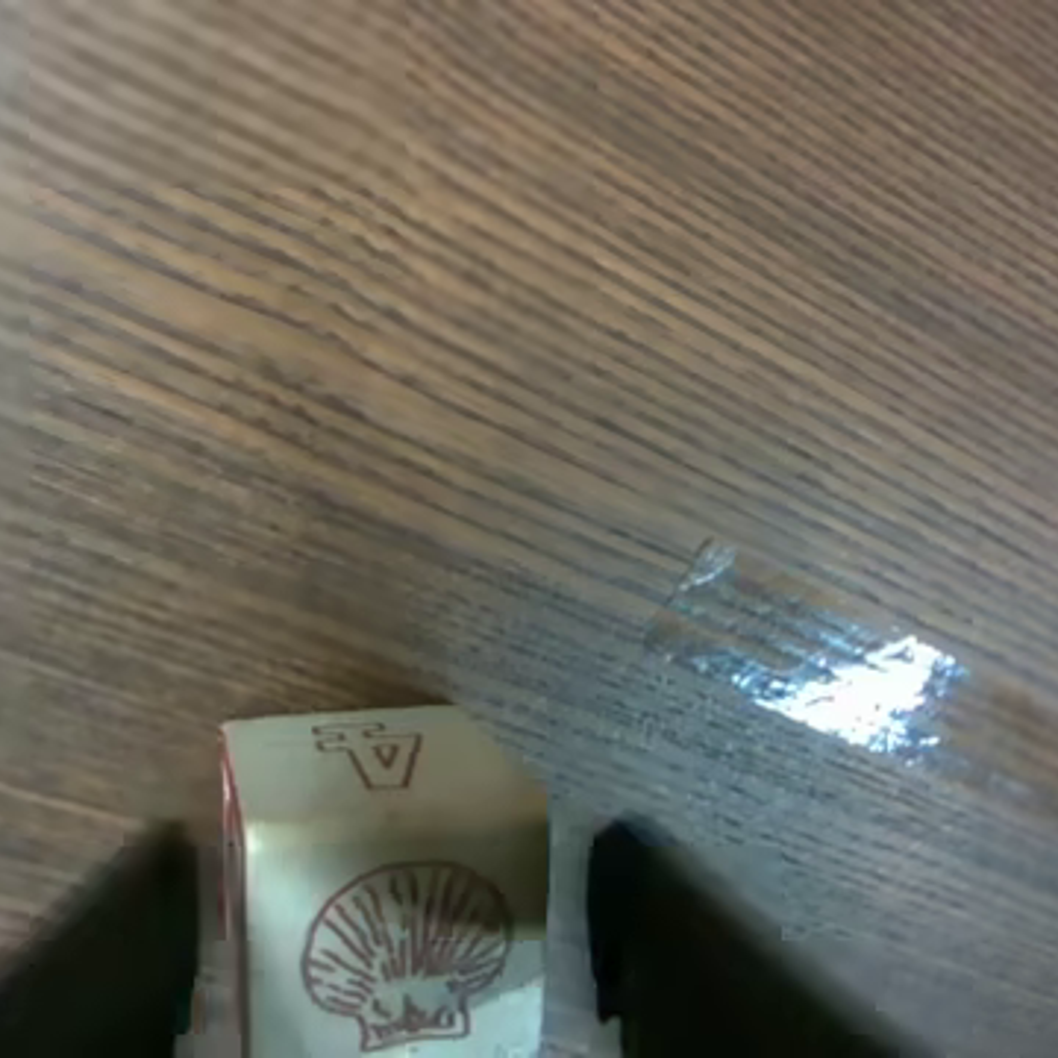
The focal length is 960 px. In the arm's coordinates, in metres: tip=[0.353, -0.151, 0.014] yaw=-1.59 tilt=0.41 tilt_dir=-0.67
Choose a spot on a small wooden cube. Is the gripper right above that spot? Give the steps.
Small wooden cube: at (380, 938)
Going straight down, the gripper lands at: (399, 869)
Gap right in the image ≈ -0.003 m
Gap up in the image ≈ -0.005 m
Image right, in the arm's axes = (cos(yaw), sin(yaw)) = (cos(-1.59), sin(-1.59)) = (-0.019, -1.000)
Image up, in the arm's axes = (-sin(yaw), cos(yaw)) = (1.000, -0.019)
Move = gap right * image right + gap up * image up = -0.003 * (-0.019, -1.000) + (-0.005) * (1.000, -0.019) = (-0.005, 0.003) m
New position = tip + move = (0.353, -0.151) + (-0.005, 0.003) = (0.348, -0.148) m
Length of the move = sqrt((-0.005)^2 + 0.003^2) = 0.006 m
Lined up (within 0.02 m)? 0.006 < 0.02, so yes
